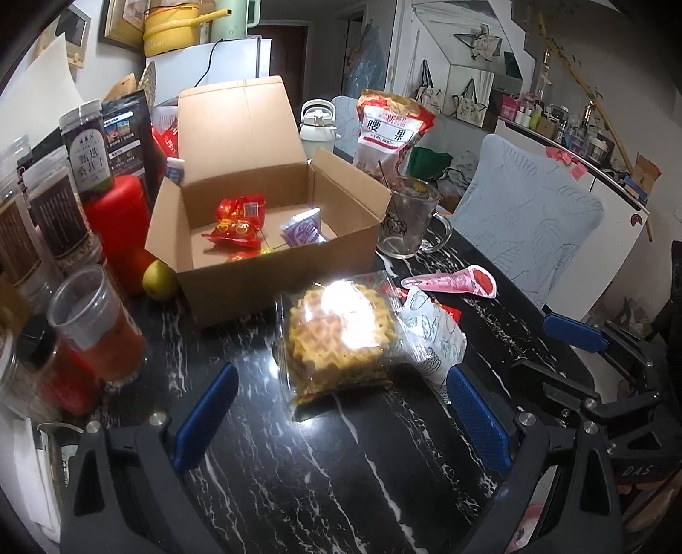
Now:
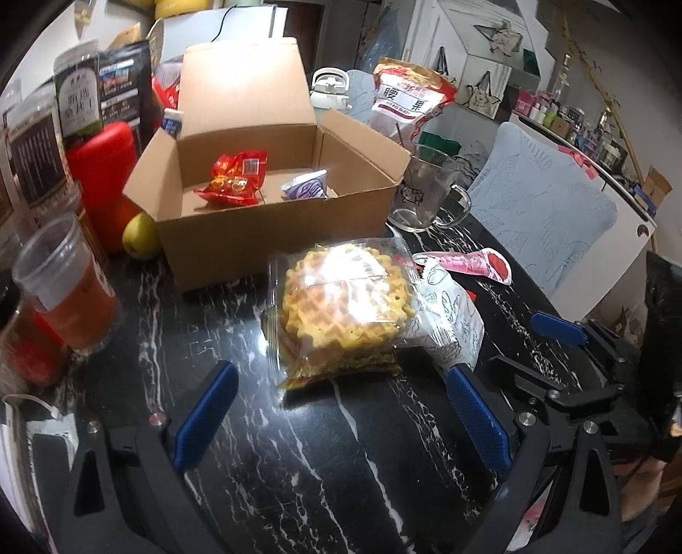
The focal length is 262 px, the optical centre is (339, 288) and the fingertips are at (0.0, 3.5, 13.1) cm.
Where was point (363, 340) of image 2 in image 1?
[354, 362]
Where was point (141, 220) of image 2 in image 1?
[158, 266]
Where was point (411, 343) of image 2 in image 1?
[396, 361]
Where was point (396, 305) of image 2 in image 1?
[379, 332]
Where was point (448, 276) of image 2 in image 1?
[428, 300]
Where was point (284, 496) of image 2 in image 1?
[299, 492]
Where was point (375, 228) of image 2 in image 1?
[365, 262]
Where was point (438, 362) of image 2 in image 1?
[424, 375]
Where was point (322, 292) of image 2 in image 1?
[320, 325]
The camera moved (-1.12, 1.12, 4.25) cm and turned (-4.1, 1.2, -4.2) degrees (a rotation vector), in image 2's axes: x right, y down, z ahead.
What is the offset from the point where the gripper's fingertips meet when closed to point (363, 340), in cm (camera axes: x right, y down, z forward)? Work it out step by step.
Same point in image 1: (354, 362)
Lens distortion: small
With the camera's turn undone = (354, 362) rotated by (4.1, -1.2, 4.2) degrees = (344, 343)
Shift in x = 344 - 363 = -19 px
Pixels from centre = 344 - 339 = 5 px
Depth = (focal length × move right - pixels from centre × move ahead) / shift = (262 × (-1.12) - 5 × 4.25) / (-19) = (-293.44 - 21.25) / (-19) = -314.69 / (-19) = 16.6 cm
Right of the camera = (x - centre x) × depth / focal length = (363 - 339) × 16.6 / 262 = 1.5 cm
Down from the camera = (y - centre y) × depth / focal length = (340 - 288) × 16.6 / 262 = 3.3 cm
From the fingertips = (right, down, depth) - fingertips = (1.5, 3.3, 16.6) - (0.0, 3.5, 13.1) = (1.5, -0.2, 3.5) cm
Between the fingers? no
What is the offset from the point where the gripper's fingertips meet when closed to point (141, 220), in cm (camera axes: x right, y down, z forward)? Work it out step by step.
Same point in image 1: (158, 266)
Lens distortion: too large to triangulate
Estimated depth ≈ 21.6 cm
Right of the camera ≈ -21.4 cm
Down from the camera ≈ -7.4 cm
From the fingertips = (right, down, depth) - fingertips = (-21.4, -7.4, 21.6) - (0.0, 3.5, 13.1) = (-21.4, -10.9, 8.5) cm
Between the fingers? no
